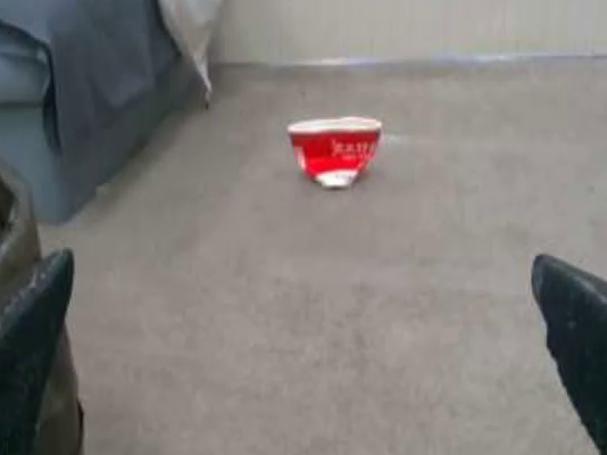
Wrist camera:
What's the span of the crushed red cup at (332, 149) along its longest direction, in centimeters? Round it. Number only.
14
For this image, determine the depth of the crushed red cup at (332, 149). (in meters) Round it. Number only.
0.96
